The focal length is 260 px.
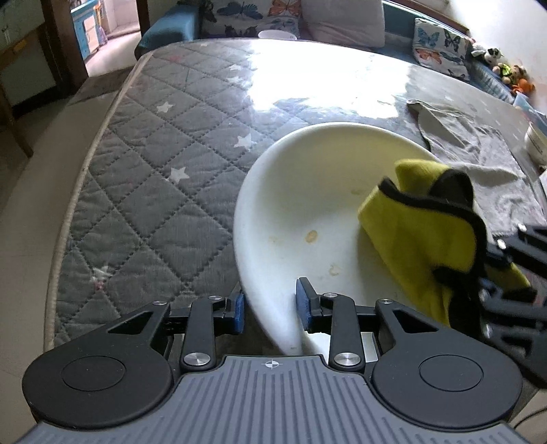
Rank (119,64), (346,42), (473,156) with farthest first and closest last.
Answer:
1. (119,64)
2. (346,42)
3. (473,156)

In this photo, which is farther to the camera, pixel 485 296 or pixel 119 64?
pixel 119 64

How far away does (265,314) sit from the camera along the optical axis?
0.12 m

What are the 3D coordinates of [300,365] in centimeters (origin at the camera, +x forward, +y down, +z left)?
(6.2, 3.9, -0.8)

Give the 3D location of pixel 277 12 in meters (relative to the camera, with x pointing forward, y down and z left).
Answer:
(1.119, -1.245, -0.029)

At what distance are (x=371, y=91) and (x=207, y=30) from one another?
132.3 centimetres

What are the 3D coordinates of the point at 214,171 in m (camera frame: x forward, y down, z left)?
(0.229, -0.049, 0.054)

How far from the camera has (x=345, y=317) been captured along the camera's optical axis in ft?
0.28

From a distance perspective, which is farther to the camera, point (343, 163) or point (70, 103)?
point (70, 103)

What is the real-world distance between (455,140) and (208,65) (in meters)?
0.41

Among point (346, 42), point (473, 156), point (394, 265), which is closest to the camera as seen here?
point (394, 265)

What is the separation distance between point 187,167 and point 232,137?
0.06m

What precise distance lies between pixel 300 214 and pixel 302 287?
2.83 inches

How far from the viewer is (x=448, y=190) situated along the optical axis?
0.14 metres

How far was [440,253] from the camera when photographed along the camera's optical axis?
150mm

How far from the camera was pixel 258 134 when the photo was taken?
10.22 inches

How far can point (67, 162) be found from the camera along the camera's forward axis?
3.454 ft

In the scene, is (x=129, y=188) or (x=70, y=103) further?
(x=70, y=103)

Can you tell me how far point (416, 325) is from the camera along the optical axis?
7.5cm

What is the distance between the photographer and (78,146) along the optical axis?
1113 mm

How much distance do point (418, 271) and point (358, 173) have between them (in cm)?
9.4

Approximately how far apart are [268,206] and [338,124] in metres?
0.10

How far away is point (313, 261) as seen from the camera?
177 mm
